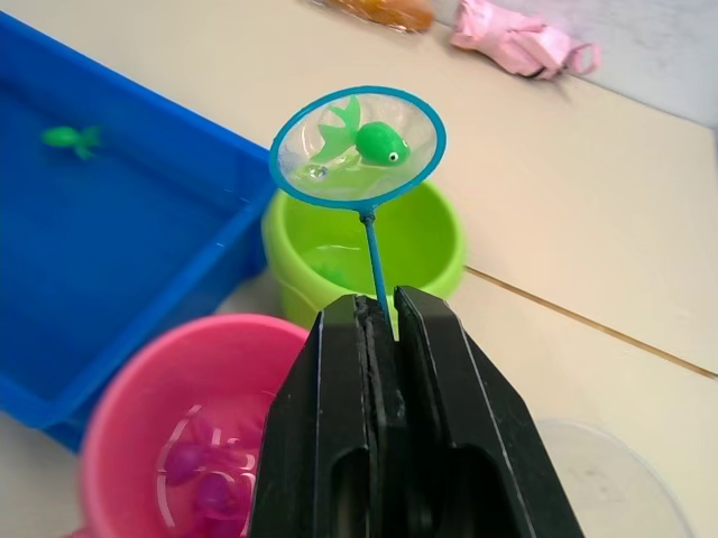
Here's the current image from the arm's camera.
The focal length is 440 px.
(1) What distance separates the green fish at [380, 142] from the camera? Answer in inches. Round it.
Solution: 7
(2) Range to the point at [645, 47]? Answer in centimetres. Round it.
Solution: 53
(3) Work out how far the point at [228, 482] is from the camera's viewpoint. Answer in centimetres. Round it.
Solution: 20
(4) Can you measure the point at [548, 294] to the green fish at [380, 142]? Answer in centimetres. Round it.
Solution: 23
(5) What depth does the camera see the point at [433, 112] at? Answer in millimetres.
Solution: 191
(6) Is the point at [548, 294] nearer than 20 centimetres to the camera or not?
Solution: no
